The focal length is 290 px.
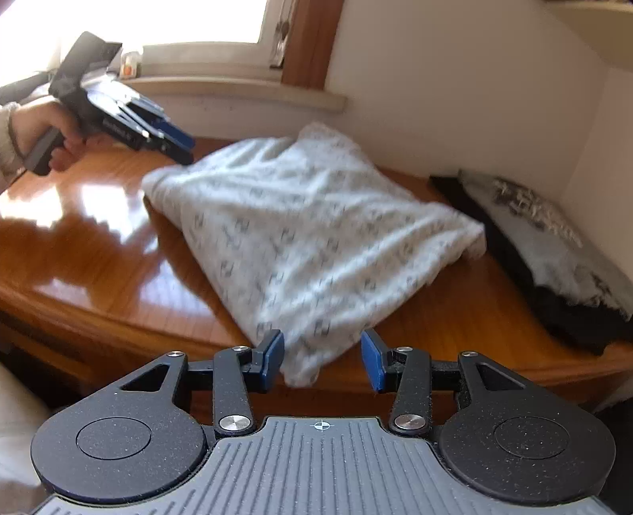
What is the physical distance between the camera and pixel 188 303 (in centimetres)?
20.9

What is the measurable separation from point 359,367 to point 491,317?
0.163m

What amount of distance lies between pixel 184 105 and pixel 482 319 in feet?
1.822

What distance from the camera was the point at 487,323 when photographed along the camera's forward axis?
255mm

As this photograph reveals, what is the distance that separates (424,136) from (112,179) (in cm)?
51.4

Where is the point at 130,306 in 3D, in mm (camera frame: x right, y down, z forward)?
(-142, 36, 193)

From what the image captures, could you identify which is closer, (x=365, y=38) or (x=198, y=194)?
(x=198, y=194)

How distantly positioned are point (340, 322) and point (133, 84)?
0.551 metres

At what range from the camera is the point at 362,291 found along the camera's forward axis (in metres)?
0.206

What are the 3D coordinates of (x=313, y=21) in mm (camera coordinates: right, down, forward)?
(-6, -385, 375)

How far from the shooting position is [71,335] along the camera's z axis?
17.6 centimetres

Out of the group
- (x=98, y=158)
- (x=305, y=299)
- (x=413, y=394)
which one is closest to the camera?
(x=413, y=394)

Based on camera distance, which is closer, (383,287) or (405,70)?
(383,287)

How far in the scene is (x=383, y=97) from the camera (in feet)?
1.442

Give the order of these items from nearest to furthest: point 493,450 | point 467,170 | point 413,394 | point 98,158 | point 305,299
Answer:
point 493,450 < point 413,394 < point 305,299 < point 98,158 < point 467,170

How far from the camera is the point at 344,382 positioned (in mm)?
188

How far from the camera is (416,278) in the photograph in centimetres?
21.8

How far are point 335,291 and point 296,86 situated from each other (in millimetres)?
386

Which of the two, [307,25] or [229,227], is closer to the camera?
[229,227]

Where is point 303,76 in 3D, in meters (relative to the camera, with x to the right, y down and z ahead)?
(-0.023, -0.302, 0.434)

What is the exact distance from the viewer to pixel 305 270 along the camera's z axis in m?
0.213

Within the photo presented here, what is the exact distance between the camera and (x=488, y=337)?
9.49 inches

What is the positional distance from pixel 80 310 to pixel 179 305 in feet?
0.288
